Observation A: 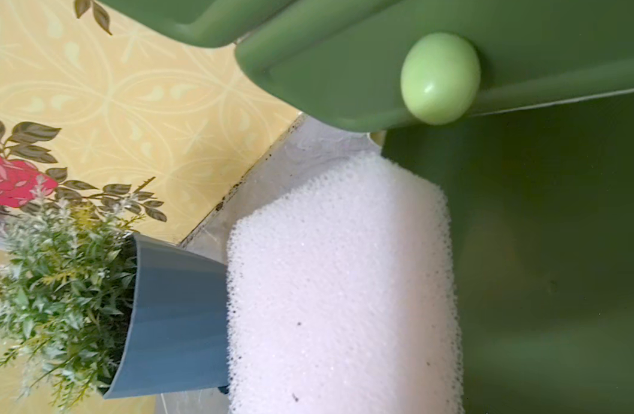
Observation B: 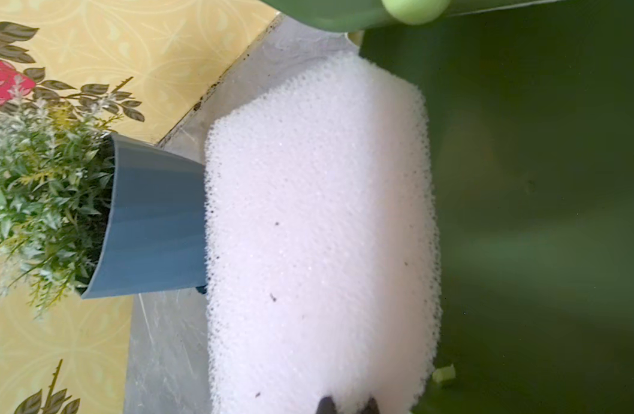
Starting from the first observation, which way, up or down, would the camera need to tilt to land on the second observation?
Down
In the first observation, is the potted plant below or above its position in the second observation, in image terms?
Below
